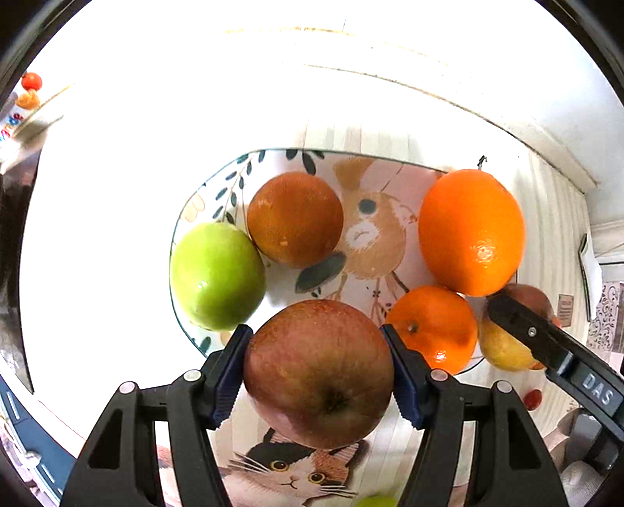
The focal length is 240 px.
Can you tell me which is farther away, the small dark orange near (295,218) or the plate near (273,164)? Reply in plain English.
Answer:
The plate is further.
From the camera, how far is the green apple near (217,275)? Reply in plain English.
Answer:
Around 10.7cm.
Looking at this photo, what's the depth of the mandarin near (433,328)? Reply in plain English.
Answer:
10.7cm, roughly.
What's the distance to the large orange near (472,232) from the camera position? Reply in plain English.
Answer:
Its depth is about 10.1cm.
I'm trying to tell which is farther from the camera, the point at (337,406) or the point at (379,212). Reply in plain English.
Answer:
My answer is the point at (379,212).
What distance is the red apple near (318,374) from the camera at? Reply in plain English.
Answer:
About 7.3cm.
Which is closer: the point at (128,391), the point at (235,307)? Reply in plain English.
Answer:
It's the point at (128,391).
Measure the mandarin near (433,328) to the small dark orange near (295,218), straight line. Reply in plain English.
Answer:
Around 8.8cm.
